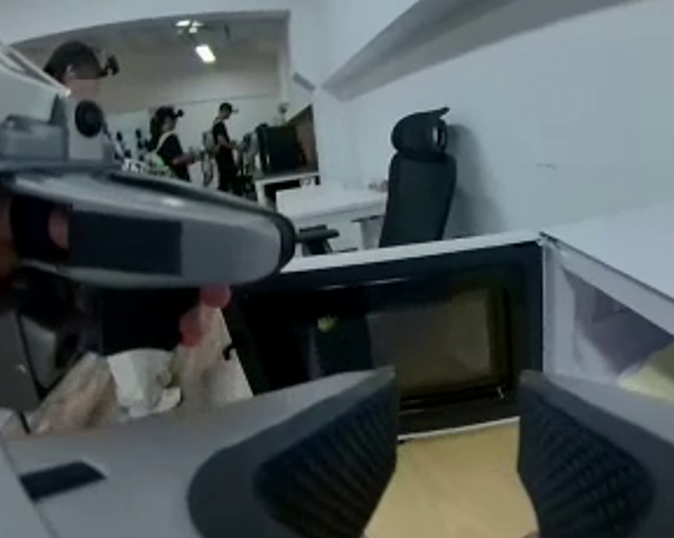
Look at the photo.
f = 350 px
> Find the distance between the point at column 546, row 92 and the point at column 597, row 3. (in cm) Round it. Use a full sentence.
The direct distance between the point at column 546, row 92 and the point at column 597, row 3 works out to 24cm.
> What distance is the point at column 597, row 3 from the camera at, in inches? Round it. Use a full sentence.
From the viewpoint of this photo, the point at column 597, row 3 is 17in away.
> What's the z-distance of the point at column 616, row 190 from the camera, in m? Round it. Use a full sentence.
The estimated depth of the point at column 616, row 190 from the camera is 0.54m.
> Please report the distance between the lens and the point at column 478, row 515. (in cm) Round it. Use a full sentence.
The point at column 478, row 515 appears at a camera distance of 32cm.
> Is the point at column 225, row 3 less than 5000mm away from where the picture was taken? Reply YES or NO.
YES.
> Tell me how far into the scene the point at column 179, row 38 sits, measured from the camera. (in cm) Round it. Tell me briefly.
The depth of the point at column 179, row 38 is 392cm.
